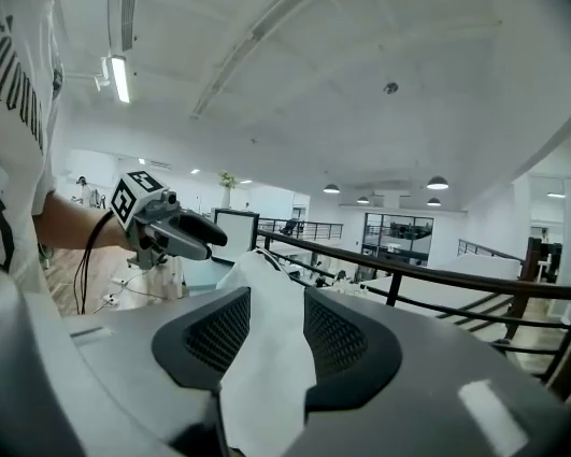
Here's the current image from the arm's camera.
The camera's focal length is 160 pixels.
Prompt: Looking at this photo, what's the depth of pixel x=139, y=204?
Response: Somewhere near 0.19 m.

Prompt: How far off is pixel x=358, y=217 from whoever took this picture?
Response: It's roughly 7.30 m from the lens.

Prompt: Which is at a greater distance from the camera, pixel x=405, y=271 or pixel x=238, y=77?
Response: I think pixel x=238, y=77.

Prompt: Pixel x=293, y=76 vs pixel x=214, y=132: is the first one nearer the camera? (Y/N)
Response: Y

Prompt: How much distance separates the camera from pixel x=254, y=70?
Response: I'd say 1.98 m.

